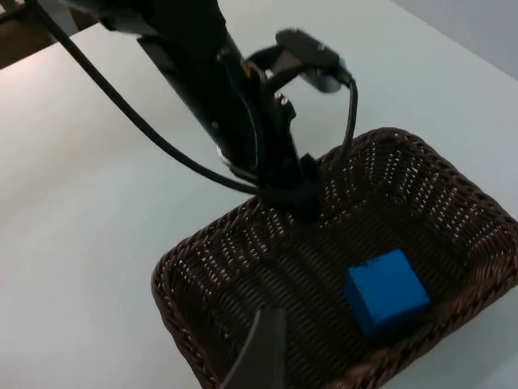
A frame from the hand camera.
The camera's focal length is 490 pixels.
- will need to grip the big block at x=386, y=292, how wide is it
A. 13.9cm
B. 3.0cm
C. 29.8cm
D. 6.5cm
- D. 6.5cm
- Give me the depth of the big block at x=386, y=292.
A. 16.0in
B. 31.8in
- A. 16.0in
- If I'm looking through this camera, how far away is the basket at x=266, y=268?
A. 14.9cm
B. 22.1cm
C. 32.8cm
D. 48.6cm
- D. 48.6cm
